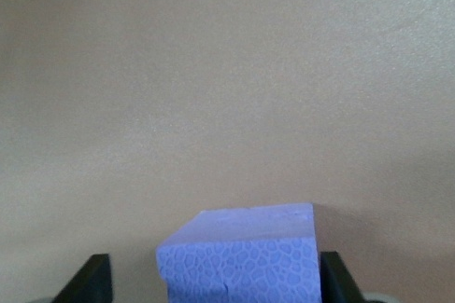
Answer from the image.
Looking at the image, is the purple block situated on the gripper's left or right?
[A] left
[B] right
B
